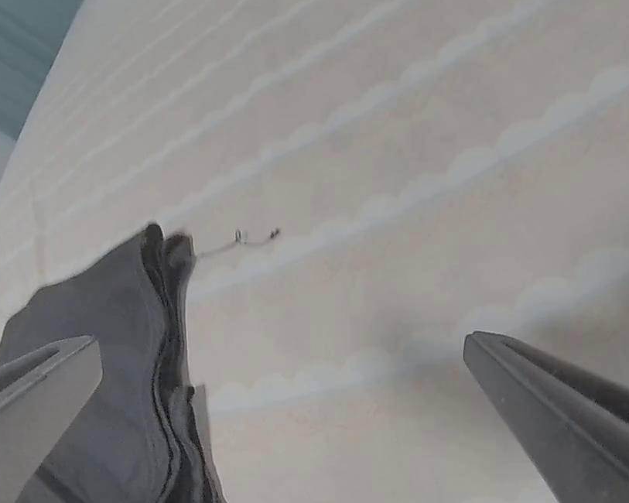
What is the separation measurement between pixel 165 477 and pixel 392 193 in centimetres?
21.0

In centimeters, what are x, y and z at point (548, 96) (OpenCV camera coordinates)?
(12.5, -7.4, 18.4)

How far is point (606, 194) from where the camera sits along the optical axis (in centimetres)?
16.1

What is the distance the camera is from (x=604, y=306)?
0.498ft

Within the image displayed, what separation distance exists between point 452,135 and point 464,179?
0.028 meters

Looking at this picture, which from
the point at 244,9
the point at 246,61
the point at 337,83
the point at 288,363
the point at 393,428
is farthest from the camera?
the point at 244,9

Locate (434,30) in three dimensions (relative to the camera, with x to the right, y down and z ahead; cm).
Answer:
(8.3, -14.1, 23.4)

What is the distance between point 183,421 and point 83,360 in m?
0.165

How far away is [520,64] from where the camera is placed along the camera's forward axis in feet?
0.644

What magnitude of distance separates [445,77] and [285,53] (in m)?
0.152

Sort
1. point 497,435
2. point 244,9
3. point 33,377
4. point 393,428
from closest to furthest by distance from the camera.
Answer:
point 33,377
point 497,435
point 393,428
point 244,9

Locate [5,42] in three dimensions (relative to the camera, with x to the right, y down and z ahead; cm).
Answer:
(-151.8, -93.7, 142.2)

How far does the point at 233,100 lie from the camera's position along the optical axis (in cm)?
32.6

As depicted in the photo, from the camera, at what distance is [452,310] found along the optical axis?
0.186 meters

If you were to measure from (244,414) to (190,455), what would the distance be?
41mm

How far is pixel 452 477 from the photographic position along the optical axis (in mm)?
163

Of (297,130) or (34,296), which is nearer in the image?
(297,130)

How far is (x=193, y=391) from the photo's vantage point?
243 mm

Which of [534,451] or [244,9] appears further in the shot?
[244,9]

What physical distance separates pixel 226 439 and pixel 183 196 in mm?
188

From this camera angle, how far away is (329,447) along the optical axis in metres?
0.194

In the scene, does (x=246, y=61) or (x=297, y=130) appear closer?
(x=297, y=130)

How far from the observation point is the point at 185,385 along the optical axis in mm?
251
